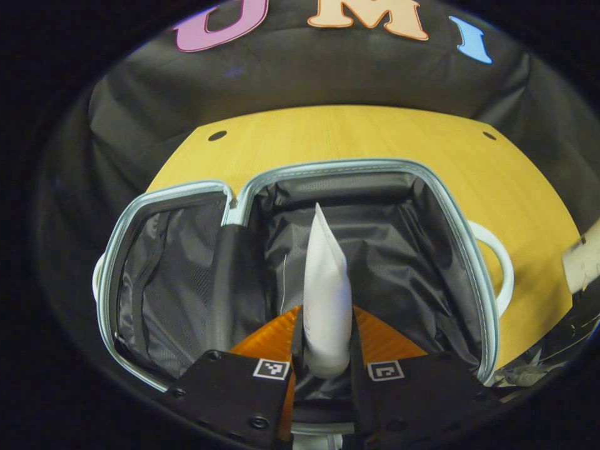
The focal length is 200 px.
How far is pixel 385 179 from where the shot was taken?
0.690 feet

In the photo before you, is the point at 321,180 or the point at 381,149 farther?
the point at 381,149

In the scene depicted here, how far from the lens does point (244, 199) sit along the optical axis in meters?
0.204

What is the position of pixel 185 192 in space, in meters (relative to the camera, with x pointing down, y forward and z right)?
(-0.049, 0.238, -0.157)

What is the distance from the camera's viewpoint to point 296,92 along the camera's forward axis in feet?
1.482

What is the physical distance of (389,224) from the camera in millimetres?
218

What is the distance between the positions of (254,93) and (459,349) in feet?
2.339

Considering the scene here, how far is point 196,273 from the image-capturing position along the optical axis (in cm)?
19.3

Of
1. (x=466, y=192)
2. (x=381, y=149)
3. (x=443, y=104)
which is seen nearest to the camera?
(x=466, y=192)

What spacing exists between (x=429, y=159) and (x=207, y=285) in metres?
0.433

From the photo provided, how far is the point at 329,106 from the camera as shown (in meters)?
0.494

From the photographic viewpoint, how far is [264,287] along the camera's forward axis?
7.32 inches

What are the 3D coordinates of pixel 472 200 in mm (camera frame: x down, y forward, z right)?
(-50, 245, 292)

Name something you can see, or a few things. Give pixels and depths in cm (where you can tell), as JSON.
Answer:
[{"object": "white handle", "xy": [496, 269], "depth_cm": 17.3}, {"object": "white tube", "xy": [324, 294]}, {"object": "wooden desk", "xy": [368, 134], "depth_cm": 38.0}, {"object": "suitcase", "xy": [462, 250], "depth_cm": 13.4}]

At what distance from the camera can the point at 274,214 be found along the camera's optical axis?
245 millimetres

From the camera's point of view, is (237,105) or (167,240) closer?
(167,240)

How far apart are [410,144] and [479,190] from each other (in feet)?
0.602

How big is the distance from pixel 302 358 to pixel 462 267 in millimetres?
156
